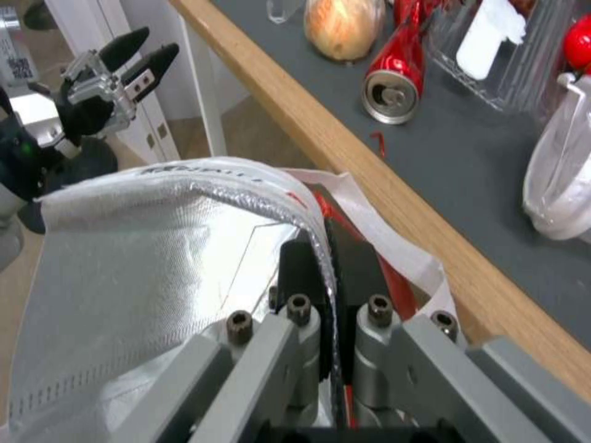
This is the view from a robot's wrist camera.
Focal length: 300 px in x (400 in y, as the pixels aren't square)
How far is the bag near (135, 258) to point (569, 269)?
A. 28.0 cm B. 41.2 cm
A
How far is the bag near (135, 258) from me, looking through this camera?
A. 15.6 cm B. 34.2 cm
A
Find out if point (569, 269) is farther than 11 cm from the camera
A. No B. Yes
B
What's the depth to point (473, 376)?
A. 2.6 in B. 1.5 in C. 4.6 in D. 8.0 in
A
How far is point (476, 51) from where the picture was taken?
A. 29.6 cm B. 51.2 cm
A
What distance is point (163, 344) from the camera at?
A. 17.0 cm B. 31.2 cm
A
